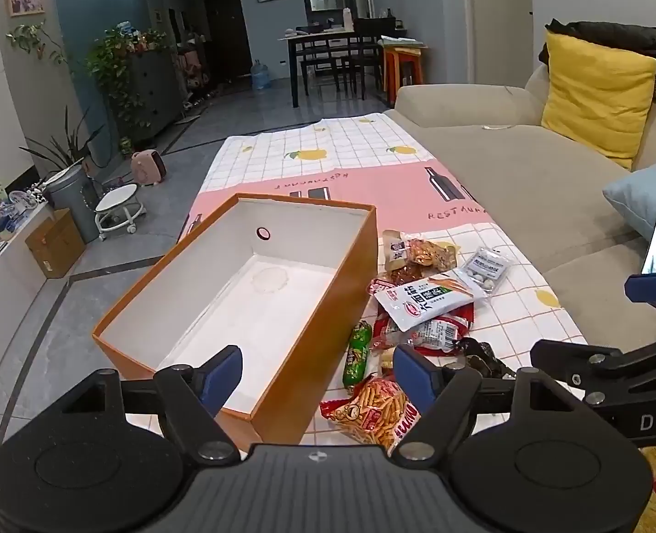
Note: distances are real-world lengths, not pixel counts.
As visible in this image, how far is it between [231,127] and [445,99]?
237.9 cm

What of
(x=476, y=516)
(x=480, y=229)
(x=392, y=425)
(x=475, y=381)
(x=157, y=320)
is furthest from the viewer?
(x=480, y=229)

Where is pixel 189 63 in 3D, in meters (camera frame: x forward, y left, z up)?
(4.478, 2.187, 3.279)

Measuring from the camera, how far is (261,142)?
1.054 metres

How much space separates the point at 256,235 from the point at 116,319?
0.878ft

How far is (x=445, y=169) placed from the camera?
2.483ft

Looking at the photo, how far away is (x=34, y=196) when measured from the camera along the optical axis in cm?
137.3

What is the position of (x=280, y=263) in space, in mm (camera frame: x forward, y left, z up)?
(539, 74, 4)

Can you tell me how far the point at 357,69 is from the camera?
3.775 meters

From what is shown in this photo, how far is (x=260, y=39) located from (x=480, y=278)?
17.235ft

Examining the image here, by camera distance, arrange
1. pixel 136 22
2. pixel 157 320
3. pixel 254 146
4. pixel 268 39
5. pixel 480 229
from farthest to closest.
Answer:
1. pixel 268 39
2. pixel 136 22
3. pixel 254 146
4. pixel 480 229
5. pixel 157 320

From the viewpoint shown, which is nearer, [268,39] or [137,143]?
[137,143]

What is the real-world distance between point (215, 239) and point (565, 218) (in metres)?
0.651

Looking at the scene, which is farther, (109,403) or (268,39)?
(268,39)

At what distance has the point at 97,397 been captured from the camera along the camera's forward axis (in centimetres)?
7.3

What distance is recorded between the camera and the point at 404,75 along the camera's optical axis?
266.7 cm

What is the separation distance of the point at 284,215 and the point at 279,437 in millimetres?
318

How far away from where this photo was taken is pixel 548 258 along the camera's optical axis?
500 mm

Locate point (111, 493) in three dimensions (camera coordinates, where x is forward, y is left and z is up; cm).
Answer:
(4.0, 3.7, -3.9)

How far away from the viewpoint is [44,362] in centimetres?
92.2

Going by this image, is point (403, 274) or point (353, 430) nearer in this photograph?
point (353, 430)

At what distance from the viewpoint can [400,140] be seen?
0.933 meters

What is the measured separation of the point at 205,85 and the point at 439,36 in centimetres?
399.0
